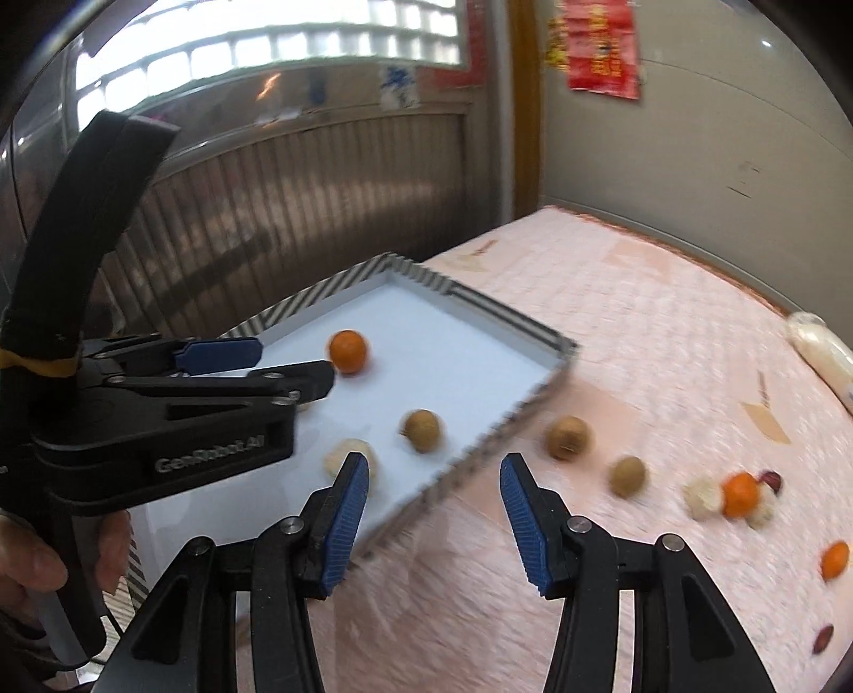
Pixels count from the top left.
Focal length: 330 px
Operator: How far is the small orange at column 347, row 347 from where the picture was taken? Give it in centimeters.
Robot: 23.7 centimeters
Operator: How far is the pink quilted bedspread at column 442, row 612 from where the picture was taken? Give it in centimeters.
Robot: 13.4 centimeters
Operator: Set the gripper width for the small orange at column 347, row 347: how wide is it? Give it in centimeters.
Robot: 3.0 centimeters
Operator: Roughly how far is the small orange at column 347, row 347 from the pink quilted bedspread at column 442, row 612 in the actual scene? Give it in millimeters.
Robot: 185 millimeters
